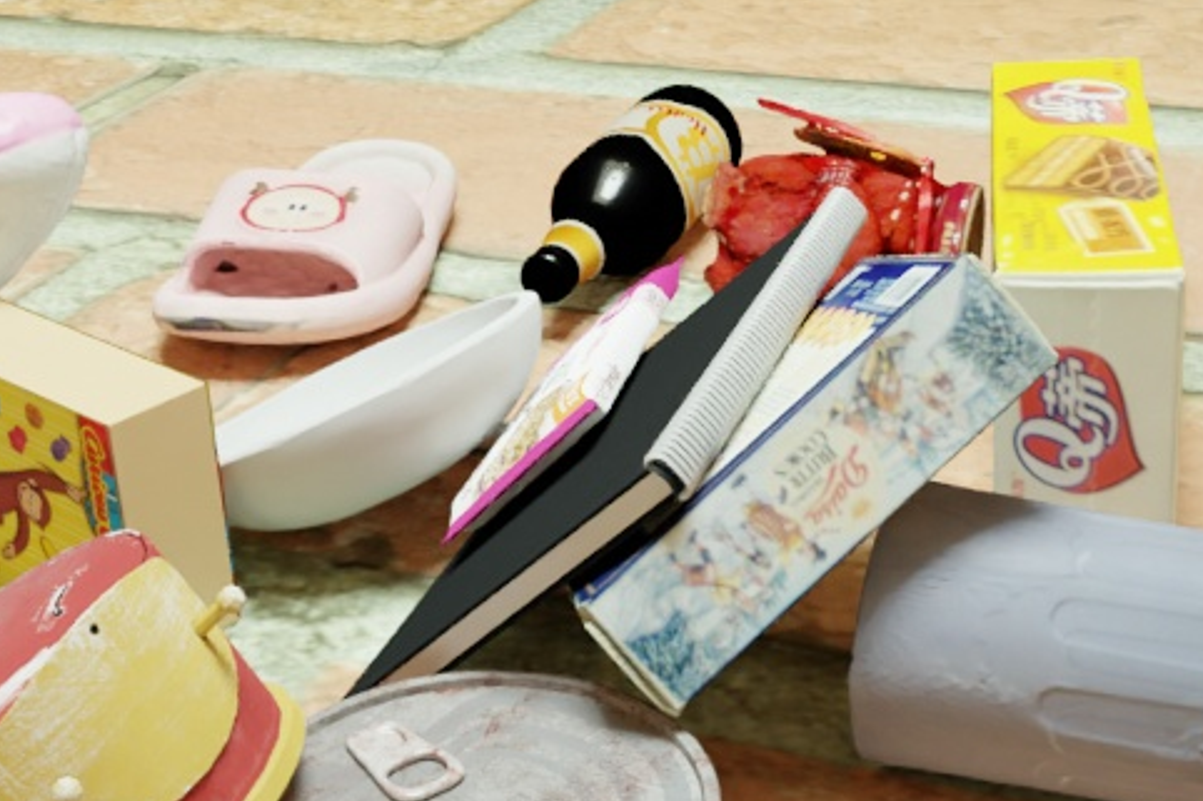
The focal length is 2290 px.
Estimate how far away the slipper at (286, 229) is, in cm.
102.3
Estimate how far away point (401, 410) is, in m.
0.794
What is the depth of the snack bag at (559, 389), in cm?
80.9
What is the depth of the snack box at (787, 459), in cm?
68.1
